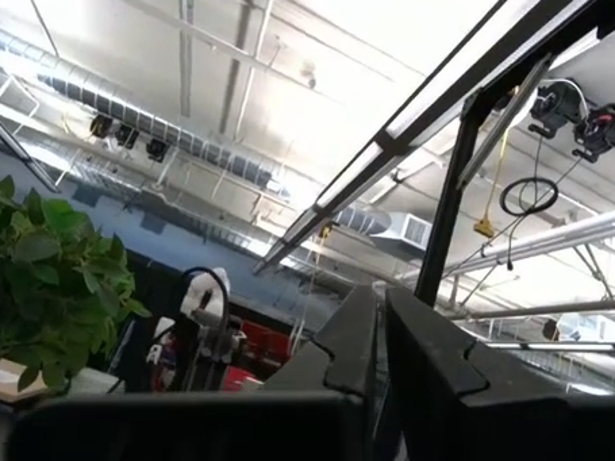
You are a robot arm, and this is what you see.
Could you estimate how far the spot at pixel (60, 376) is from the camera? 452 mm.
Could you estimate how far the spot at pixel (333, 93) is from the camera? 2968 mm.
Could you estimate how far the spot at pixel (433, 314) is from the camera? 86 mm.
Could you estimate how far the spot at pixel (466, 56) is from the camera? 1368 mm.
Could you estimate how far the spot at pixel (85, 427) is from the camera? 37 mm.
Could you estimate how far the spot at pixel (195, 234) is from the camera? 5243 mm.
